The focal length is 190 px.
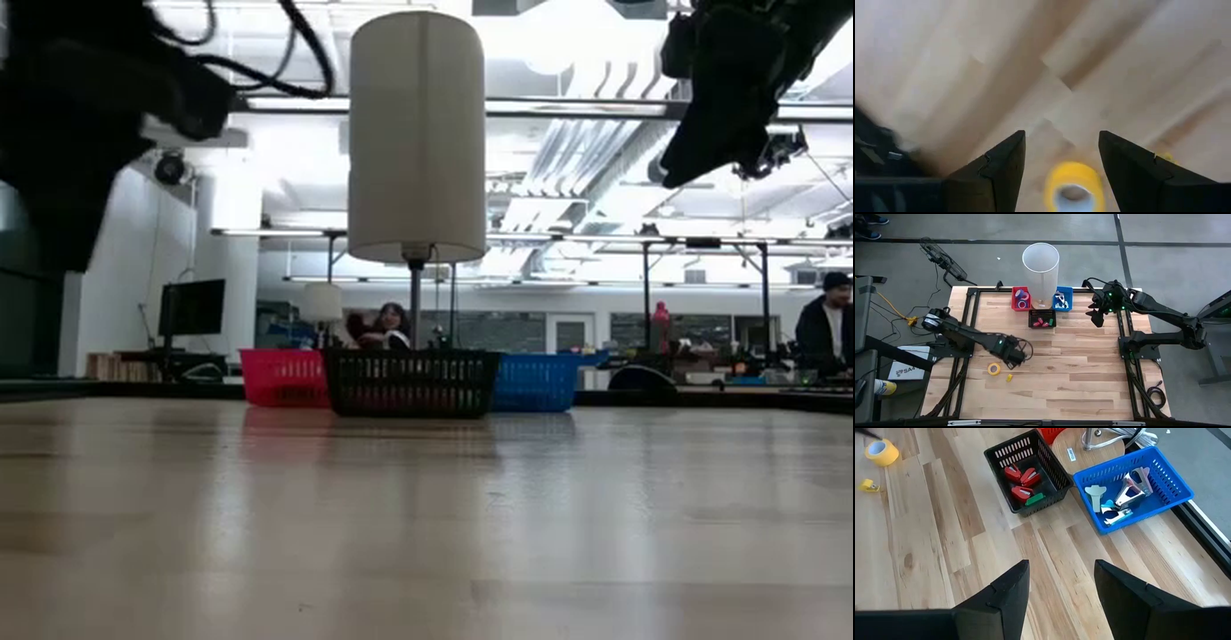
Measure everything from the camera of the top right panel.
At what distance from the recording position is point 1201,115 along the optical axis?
17.2 cm

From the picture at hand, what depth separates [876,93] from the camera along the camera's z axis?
0.803 ft

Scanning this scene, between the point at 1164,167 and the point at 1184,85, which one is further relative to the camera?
the point at 1184,85

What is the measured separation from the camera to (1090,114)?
194 mm

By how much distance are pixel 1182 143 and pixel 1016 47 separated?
18.9 cm

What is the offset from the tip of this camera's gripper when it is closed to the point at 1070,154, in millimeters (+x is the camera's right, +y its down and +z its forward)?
(18, 32, 100)

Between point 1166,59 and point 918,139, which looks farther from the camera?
point 918,139

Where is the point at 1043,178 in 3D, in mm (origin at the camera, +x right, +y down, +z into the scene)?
(-1, 84, 225)

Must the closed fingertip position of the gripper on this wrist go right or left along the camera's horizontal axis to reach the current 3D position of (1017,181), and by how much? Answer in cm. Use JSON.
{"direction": "left", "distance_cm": 2.2}

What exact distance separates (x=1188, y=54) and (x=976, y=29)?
7.93 inches

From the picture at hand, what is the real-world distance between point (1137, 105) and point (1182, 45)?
6.3 centimetres

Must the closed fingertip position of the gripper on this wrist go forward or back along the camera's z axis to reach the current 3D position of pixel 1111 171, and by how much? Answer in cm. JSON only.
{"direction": "back", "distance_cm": 2.2}

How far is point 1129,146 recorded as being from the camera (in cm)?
8.2

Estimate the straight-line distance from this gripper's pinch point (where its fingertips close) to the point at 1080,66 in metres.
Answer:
0.099

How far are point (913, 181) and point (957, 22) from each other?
0.204 m

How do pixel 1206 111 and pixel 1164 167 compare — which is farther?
pixel 1206 111

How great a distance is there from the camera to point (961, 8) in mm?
194

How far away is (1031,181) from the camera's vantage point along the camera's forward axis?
0.753 feet

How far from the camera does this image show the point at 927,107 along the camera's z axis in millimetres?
234

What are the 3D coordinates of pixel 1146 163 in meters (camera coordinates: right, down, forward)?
(0.036, 0.020, 0.067)

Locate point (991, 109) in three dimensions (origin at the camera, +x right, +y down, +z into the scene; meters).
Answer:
(-0.060, 0.002, 0.216)

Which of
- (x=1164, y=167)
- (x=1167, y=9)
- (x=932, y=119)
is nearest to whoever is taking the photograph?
(x=1164, y=167)

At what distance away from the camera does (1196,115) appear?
0.569 ft

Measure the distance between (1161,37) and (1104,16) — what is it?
0.053m

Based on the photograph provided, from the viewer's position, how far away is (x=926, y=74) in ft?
0.728

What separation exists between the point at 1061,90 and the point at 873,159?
0.266m

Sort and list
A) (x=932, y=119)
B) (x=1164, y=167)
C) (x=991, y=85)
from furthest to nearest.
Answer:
(x=932, y=119) > (x=991, y=85) > (x=1164, y=167)
